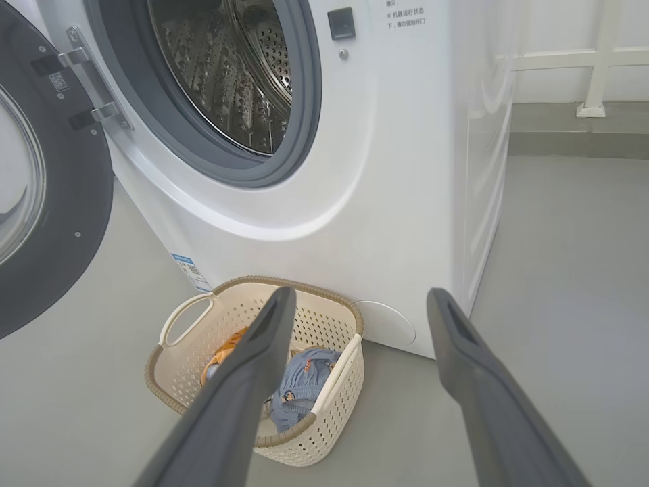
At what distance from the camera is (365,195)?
1.206 ft

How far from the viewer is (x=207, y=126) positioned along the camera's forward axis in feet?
1.87

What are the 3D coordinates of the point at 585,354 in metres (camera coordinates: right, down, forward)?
(0.401, 0.170, 0.463)

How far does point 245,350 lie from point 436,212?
0.957ft

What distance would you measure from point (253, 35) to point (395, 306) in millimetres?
654

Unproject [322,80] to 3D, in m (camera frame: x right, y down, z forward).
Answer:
(-0.002, -0.159, 0.340)

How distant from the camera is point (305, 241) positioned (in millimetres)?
470

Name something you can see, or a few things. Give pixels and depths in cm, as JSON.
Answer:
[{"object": "white railing", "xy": [594, 67], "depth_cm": 87.7}, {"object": "basket", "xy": [324, 297], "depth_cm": 51.5}]

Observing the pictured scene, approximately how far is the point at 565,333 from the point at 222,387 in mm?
607

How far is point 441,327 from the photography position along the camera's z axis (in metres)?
0.09

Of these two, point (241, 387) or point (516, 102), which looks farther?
point (516, 102)

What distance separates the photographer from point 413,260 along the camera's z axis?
391 millimetres

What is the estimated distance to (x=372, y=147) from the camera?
329mm

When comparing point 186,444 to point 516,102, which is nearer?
point 186,444

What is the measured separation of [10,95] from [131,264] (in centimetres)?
65.5

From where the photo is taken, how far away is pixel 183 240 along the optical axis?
2.151 ft

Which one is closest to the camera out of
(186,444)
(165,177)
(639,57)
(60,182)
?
(186,444)

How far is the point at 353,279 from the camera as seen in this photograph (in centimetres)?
46.9
